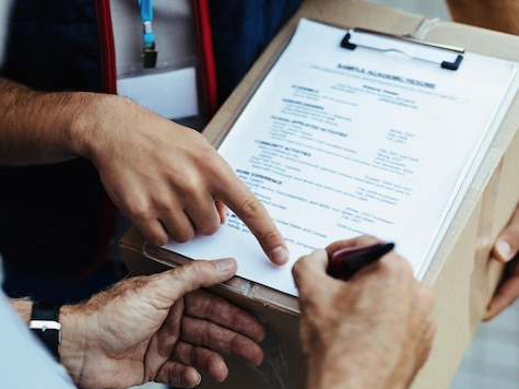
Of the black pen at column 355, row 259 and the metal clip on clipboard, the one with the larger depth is the metal clip on clipboard.
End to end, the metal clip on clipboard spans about 10.6 cm.
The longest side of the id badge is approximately 7.7 cm.
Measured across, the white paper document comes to 23.5 cm.
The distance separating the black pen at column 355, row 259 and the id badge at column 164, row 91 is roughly 29.6 cm.
